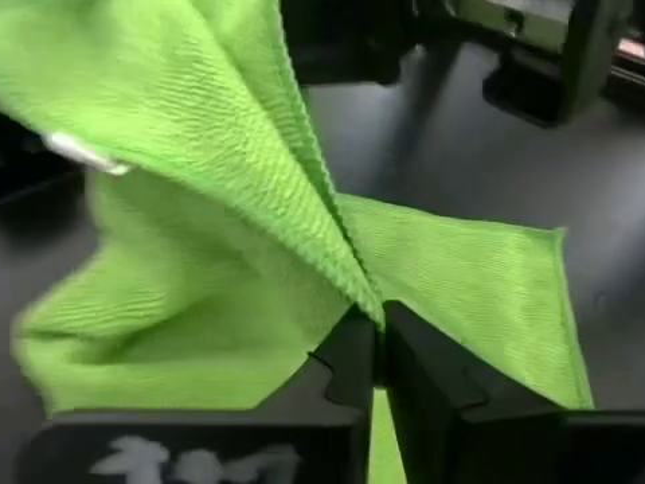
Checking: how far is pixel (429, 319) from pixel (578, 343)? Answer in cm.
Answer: 6.8 centimeters.
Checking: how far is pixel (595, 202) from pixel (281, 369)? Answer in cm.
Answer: 22.5 centimeters.
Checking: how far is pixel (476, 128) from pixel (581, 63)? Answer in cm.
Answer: 21.9 centimeters.
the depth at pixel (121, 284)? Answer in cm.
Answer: 17.3 centimeters.
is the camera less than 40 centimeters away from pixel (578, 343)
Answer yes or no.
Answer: Yes.
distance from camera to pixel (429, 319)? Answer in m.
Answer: 0.194 meters.
